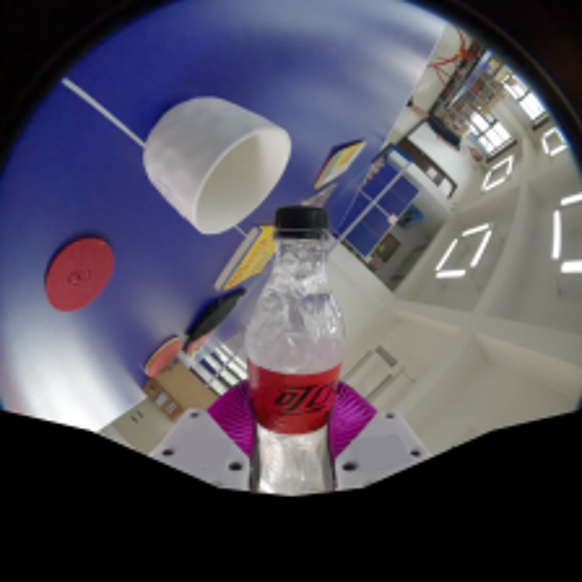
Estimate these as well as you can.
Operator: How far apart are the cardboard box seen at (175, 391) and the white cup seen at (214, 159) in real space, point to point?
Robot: approx 0.744 m
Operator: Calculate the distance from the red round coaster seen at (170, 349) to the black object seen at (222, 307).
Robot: That's roughly 0.227 m.
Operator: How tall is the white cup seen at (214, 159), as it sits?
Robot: Its top is 0.087 m up.
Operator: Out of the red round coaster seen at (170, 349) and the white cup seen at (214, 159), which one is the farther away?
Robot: The red round coaster, by depth.
